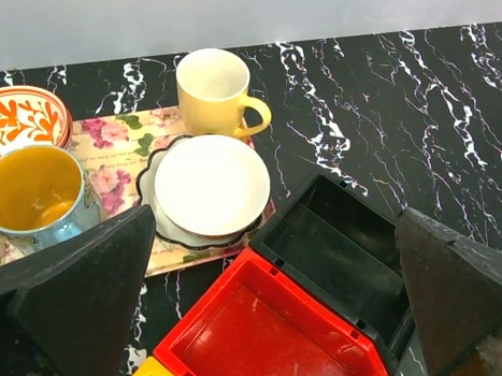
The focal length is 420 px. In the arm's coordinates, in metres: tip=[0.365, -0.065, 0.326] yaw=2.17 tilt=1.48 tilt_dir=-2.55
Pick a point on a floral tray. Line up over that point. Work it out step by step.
Floral tray: pixel (112, 147)
Where the gripper would land: (233, 366)
Offset right in the image ≈ -0.166 m
Offset up in the image ≈ 0.239 m
Image right, in the arm's axes = (cos(yaw), sin(yaw)) = (cos(2.17), sin(2.17)) = (-0.564, 0.826)
Image up, in the arm's axes = (-sin(yaw), cos(yaw)) = (-0.826, -0.564)
Move = offset right × image right + offset up × image up = -0.166 × (-0.564, 0.826) + 0.239 × (-0.826, -0.564) = (-0.104, -0.272) m
New position = tip + move = (0.365, -0.065) + (-0.104, -0.272) = (0.261, -0.337) m
Distance to move = √((-0.104)² + (-0.272)²) = 0.291 m
Lined up before the move (within 0.02 m)? 0.291 ≥ 0.02, so no
